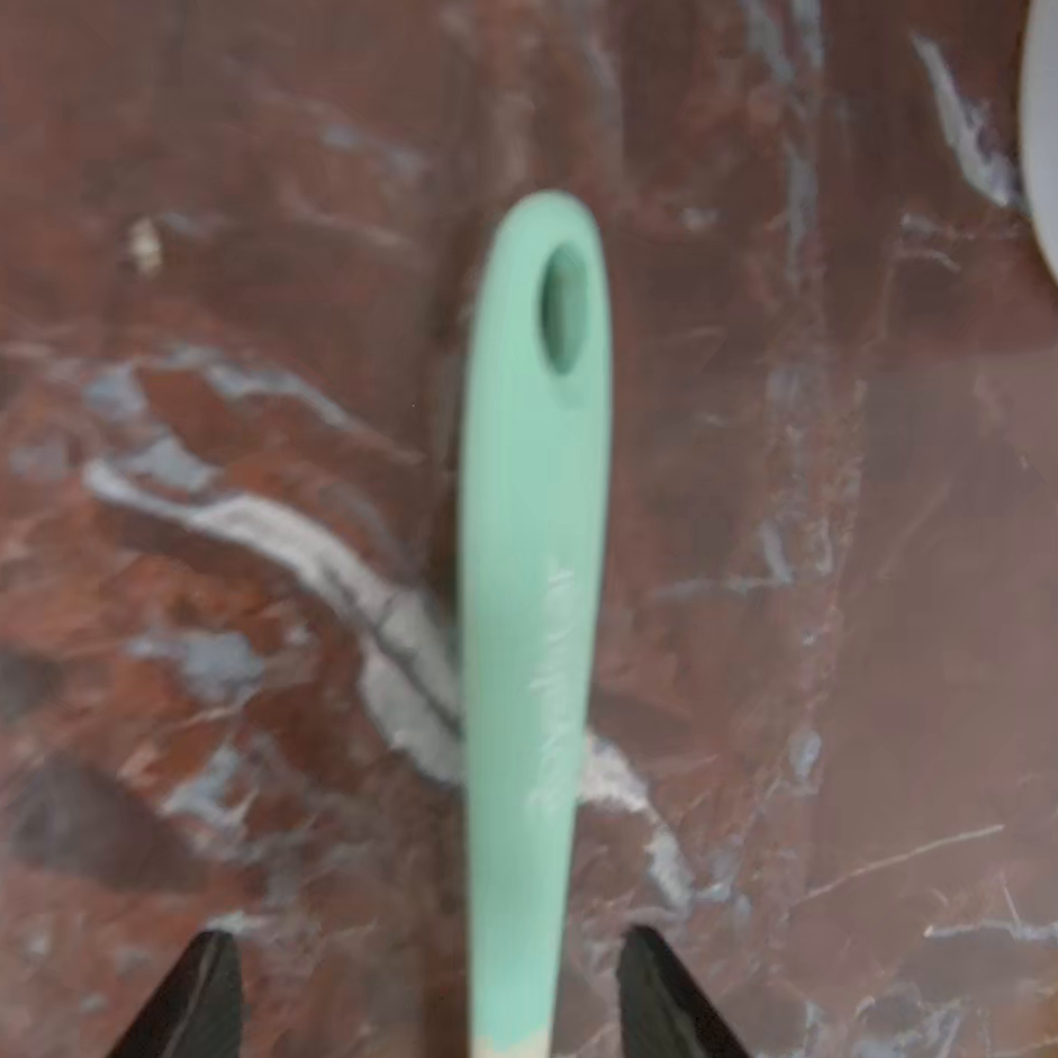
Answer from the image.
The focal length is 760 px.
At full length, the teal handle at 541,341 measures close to 11.7 cm.
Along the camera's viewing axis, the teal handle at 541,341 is 9.4 cm out.
